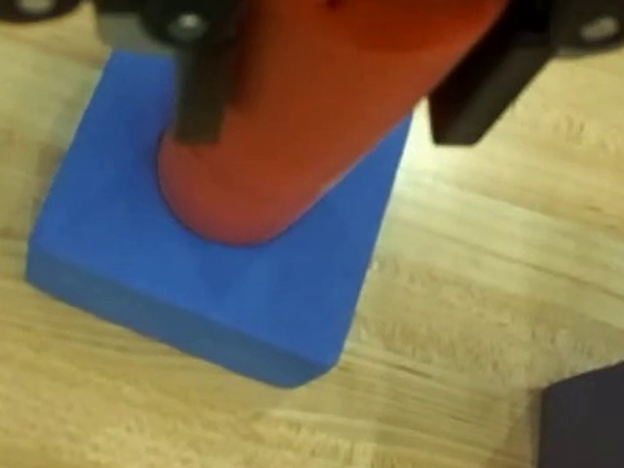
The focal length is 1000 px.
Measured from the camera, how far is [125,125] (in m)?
0.23

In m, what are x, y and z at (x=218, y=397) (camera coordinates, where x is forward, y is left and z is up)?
(0.259, 0.024, -0.042)

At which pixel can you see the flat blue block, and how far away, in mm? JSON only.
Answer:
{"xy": [184, 283], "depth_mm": 223}

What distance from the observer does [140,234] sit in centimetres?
22.3

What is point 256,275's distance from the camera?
227mm

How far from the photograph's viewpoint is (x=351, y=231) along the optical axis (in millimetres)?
236

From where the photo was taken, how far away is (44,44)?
26.8 cm

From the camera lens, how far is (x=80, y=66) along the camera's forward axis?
269mm

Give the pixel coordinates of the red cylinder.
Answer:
(320, 63)

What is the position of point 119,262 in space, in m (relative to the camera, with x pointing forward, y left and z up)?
(0.220, 0.043, -0.006)

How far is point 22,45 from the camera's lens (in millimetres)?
266

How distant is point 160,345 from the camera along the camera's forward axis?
0.841ft
